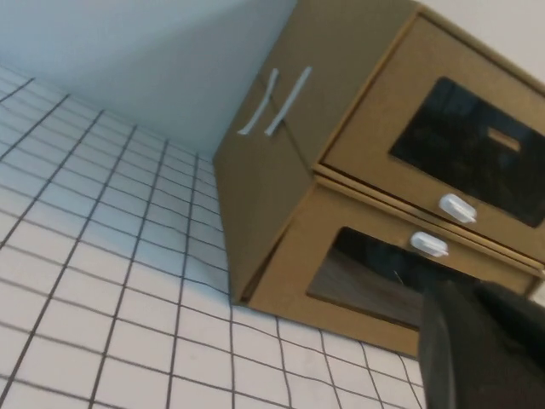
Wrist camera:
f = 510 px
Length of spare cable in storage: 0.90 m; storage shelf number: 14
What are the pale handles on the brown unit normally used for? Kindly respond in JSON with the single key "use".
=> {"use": "pulling doors open and closed"}
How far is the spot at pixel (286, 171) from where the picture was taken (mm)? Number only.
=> 479
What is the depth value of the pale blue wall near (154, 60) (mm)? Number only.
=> 706
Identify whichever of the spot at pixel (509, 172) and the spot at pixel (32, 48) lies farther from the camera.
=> spot at pixel (32, 48)
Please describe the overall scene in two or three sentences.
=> A brown, box-like toy cabinet with dark panels and pale handles stands on a white surface marked with dark grid lines. A plain, pale wall rises behind it, and the view is tilted. Part of a dark, blurred object is visible at the lower right.
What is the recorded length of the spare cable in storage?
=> 0.90 m
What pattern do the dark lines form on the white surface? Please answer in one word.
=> Grid
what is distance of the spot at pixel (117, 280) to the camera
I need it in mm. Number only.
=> 425
